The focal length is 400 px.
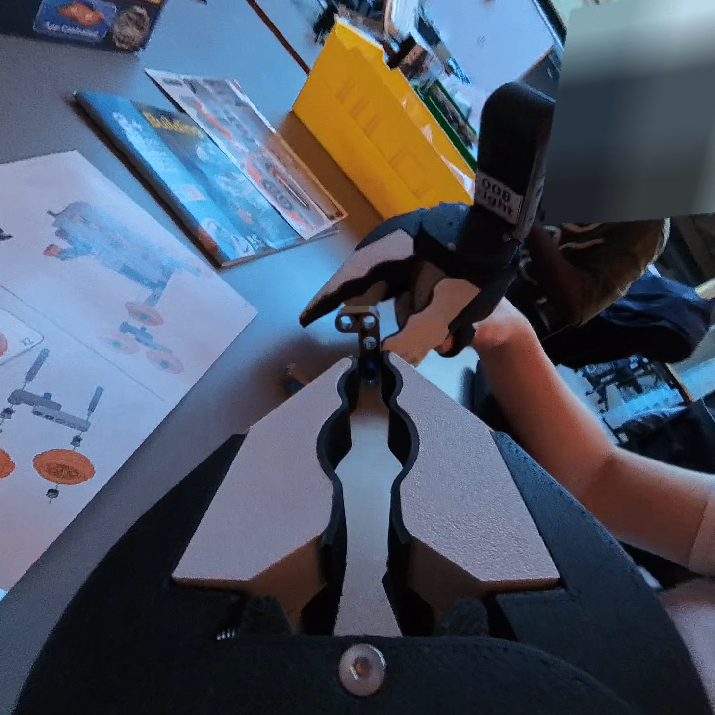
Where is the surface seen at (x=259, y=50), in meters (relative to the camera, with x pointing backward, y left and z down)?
(-0.550, 0.123, -0.384)

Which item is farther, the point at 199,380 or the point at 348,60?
the point at 348,60

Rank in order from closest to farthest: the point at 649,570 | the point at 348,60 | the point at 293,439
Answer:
the point at 293,439 < the point at 348,60 < the point at 649,570

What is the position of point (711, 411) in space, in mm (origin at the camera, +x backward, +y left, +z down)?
(-1478, -1394, 221)

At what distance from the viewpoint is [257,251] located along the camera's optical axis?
294mm

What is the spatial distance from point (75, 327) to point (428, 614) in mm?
218

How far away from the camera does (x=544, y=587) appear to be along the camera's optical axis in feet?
0.193

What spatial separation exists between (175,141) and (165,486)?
0.250 m

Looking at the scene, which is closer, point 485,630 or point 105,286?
point 485,630

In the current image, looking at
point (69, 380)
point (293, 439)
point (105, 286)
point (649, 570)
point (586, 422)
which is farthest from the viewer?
point (649, 570)

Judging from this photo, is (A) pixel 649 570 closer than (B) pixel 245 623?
No

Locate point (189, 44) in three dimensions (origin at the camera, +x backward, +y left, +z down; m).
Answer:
(-0.413, 0.157, -0.290)

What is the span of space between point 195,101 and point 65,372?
0.960 feet

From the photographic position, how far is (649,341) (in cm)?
112.9

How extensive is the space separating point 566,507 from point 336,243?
1.200ft

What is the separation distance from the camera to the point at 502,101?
0.228 m

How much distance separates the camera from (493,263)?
0.270 meters

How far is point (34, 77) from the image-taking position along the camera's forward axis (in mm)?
244

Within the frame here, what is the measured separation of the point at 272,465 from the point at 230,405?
0.131m

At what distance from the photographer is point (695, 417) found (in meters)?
1.520

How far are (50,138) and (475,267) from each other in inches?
9.85

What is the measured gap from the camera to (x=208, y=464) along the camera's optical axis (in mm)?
87

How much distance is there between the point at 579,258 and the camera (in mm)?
1124
